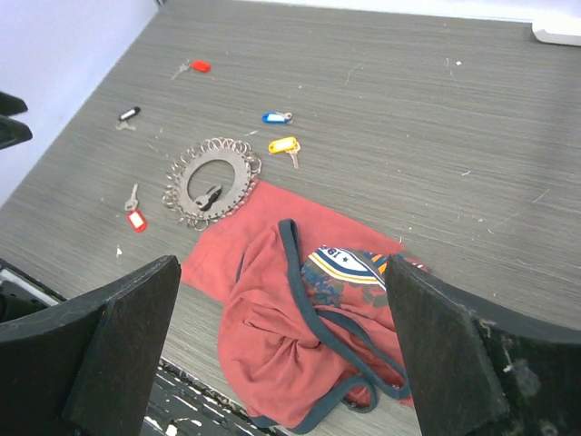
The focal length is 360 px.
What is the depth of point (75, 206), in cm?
63.8
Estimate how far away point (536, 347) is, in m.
0.060
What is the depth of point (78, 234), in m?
0.606
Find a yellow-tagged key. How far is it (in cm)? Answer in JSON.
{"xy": [284, 144], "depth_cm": 57.1}
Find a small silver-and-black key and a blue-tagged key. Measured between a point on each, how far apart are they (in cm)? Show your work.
Small silver-and-black key: pixel (211, 194), depth ≈ 57.0 cm
Blue-tagged key: pixel (276, 117), depth ≈ 60.5 cm
Offset in the image plane ≈ 16.9 cm
Depth offset = 60.5 - 57.0 = 3.5 cm
Distance = √(offset in the image plane² + depth offset²) = √(16.9² + 3.5²) = 17.3 cm
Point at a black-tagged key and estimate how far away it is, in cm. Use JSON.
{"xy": [127, 114], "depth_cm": 70.6}
